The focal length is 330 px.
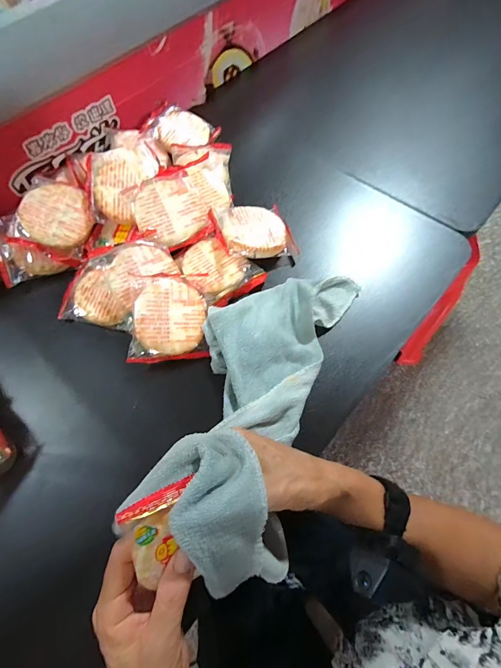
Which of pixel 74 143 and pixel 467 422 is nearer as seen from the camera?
pixel 74 143

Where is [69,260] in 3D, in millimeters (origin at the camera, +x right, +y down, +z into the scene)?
(-228, -93, 413)

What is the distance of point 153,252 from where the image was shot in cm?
38.5

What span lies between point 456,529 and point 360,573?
0.11 m

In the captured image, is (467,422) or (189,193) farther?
(467,422)

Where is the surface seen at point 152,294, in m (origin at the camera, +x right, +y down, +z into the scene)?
(-0.106, -0.043, 0.354)

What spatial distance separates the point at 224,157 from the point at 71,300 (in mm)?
293

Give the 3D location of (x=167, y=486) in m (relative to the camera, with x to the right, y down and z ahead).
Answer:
(-0.055, 0.102, 0.219)

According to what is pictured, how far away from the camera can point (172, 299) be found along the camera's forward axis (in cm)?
35.8

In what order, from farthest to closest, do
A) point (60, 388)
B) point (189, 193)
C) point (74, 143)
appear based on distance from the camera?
1. point (74, 143)
2. point (189, 193)
3. point (60, 388)

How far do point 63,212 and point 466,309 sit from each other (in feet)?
4.35

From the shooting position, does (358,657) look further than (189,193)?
No

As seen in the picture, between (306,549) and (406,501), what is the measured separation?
0.22 m

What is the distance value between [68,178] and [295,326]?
0.38 meters

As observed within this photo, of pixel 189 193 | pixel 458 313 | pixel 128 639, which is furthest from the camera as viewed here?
pixel 458 313

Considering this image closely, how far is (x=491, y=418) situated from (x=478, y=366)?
0.578ft

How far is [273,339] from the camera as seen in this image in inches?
13.55

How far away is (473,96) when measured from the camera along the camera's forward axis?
0.65 m

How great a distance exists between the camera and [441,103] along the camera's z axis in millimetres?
672

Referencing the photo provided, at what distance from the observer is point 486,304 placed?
122.5 centimetres

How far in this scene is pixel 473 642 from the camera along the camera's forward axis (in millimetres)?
222

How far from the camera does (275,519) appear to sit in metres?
0.29

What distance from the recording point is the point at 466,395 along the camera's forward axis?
1.08 meters
